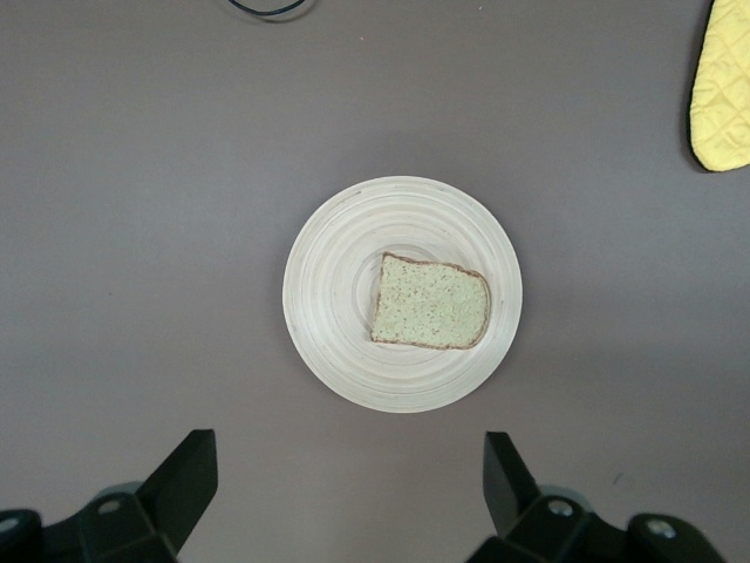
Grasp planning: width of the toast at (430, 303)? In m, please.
0.142 m.

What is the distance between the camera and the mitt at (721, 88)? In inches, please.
22.0 in.

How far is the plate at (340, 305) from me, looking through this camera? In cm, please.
60.5 cm.

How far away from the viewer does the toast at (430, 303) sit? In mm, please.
581 mm.

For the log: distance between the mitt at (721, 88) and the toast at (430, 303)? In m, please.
0.448 m.

